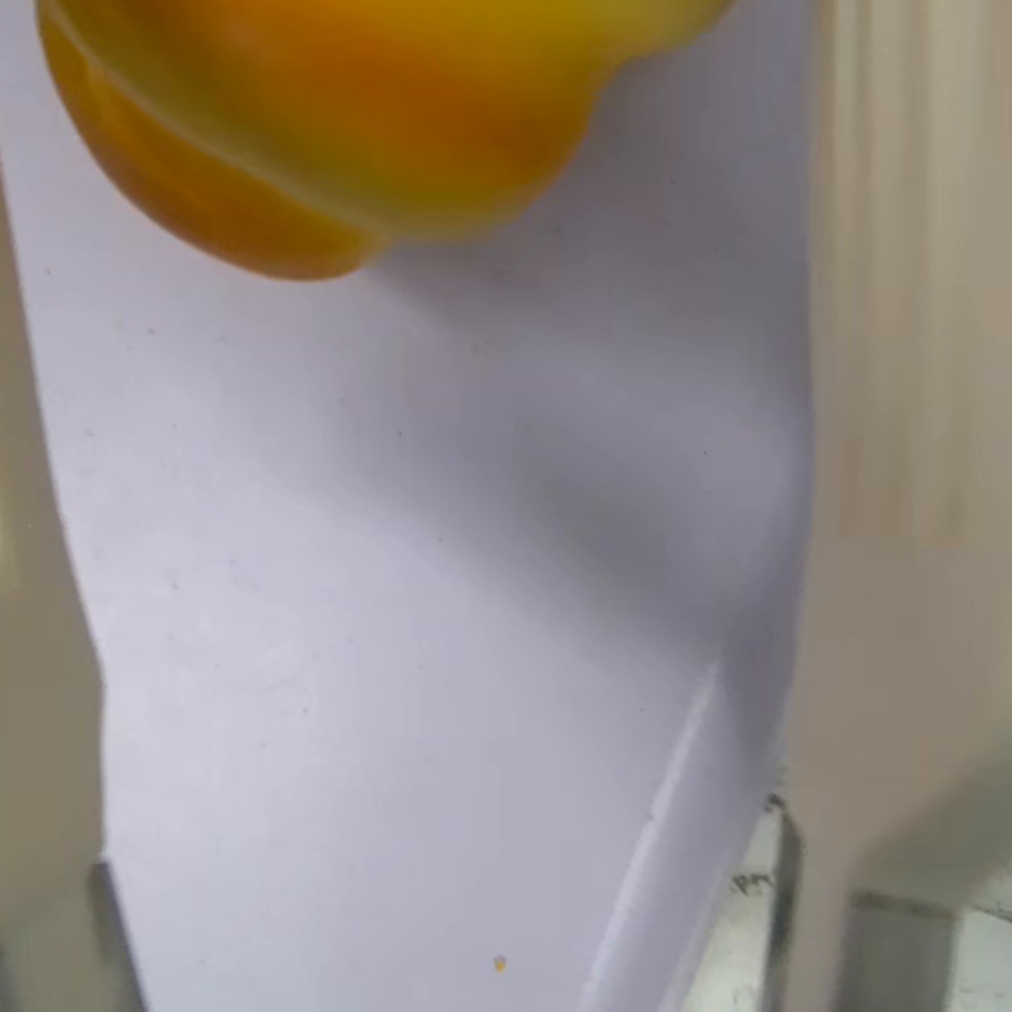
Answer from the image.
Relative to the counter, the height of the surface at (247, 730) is 0 in.
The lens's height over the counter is 5 in.
